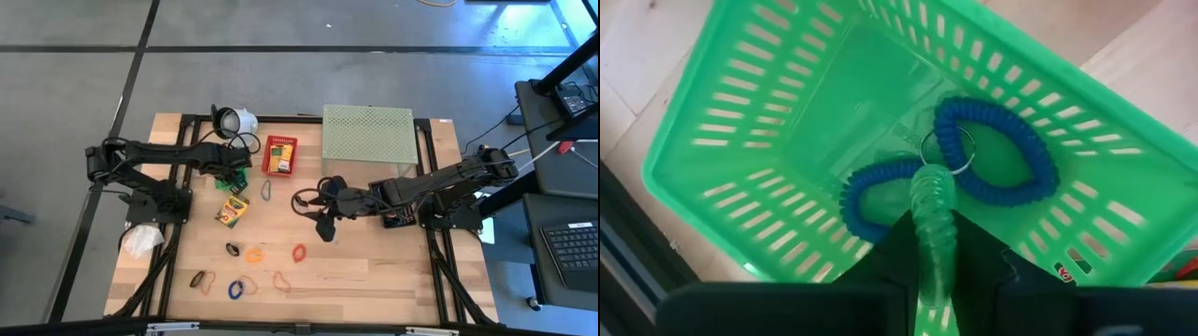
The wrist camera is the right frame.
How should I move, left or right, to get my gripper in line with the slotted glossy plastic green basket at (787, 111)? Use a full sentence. The slotted glossy plastic green basket at (787, 111) is positioned to the gripper's left.
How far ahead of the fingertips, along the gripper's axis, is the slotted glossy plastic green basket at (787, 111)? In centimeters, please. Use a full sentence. The remaining forward travel before the fingers are even with the slotted glossy plastic green basket at (787, 111) is 5.1 cm.
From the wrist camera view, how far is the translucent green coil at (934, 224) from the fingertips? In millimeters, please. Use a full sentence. The gap from the gripper tips to the translucent green coil at (934, 224) is around 22 mm.
